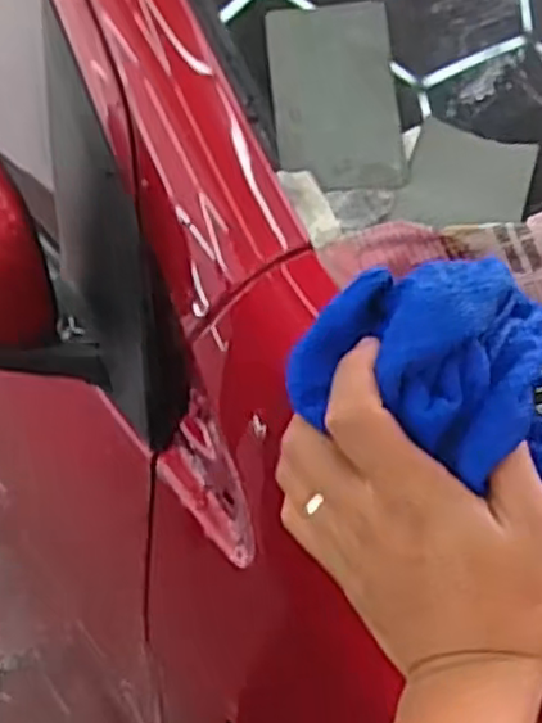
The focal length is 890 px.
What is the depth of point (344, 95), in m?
0.525
